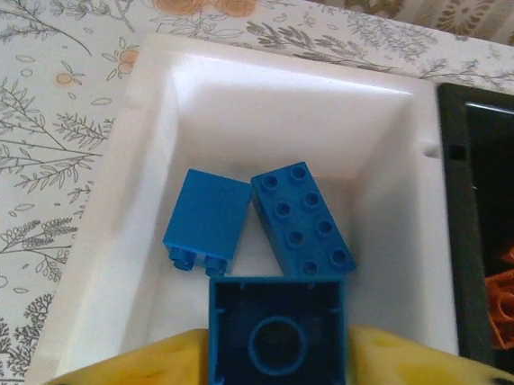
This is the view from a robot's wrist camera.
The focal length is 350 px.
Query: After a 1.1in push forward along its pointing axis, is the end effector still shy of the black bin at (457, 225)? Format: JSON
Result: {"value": true}
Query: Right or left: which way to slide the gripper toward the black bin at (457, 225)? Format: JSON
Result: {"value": "right"}
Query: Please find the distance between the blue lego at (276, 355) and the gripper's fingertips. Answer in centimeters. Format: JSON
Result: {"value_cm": 1.2}
